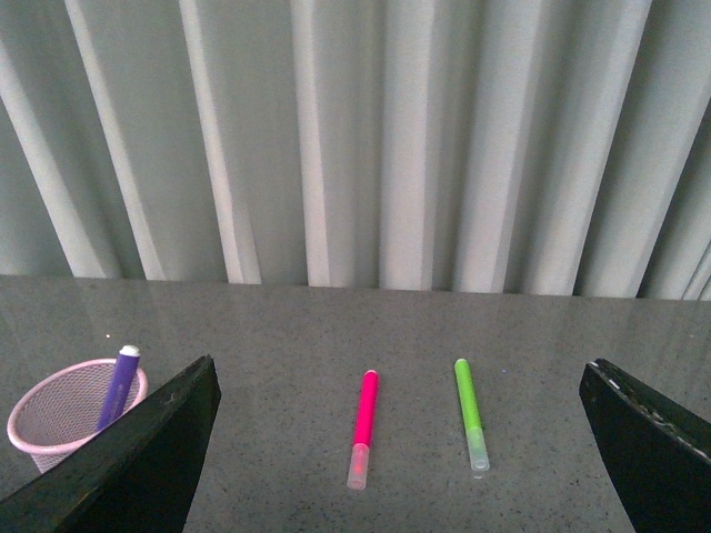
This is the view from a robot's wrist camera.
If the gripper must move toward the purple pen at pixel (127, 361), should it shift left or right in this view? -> left
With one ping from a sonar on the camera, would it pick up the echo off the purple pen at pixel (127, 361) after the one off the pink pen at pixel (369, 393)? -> no
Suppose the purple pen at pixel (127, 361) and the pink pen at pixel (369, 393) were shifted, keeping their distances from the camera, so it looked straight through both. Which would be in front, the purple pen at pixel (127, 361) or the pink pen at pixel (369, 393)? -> the purple pen
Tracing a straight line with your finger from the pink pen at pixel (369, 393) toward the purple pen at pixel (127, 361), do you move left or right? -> left
